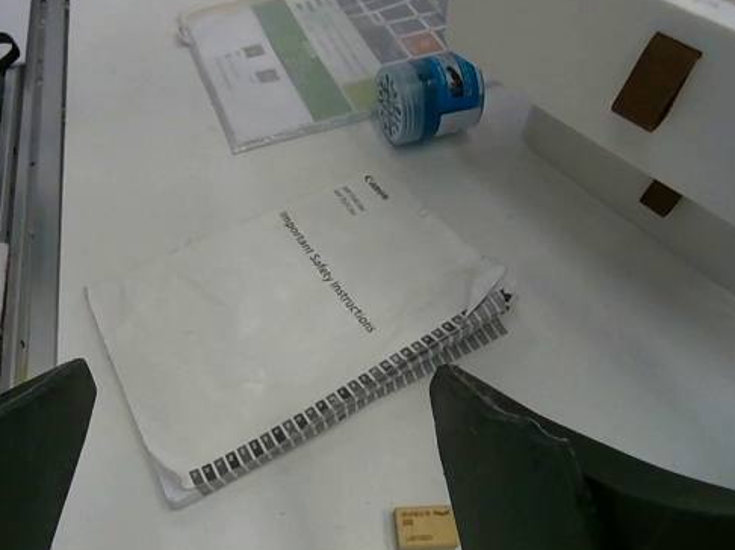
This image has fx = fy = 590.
(1) With respect to the camera, is the round blue container near [431, 95] moved farther or closer when it's brought to the drawer near [560, 17]?
Solution: Closer.
(2) Would the robot find the round blue container near [431, 95] too wide for its fingers, which open to 9.6 cm? Answer yes or no.
Solution: No.
(3) I need the drawer near [560, 17] at the round blue container near [431, 95]. Do I move it left or right in the picture?
Solution: Left.
